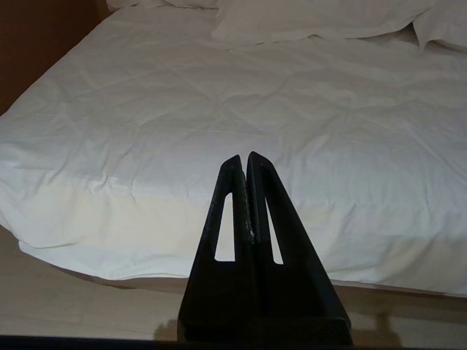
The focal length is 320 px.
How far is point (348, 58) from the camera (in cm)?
88.2
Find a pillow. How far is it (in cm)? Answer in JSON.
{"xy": [253, 20], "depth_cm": 96.7}
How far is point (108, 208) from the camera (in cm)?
61.5
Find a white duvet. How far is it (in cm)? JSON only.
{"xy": [385, 124], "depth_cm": 65.2}
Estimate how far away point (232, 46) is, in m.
0.958
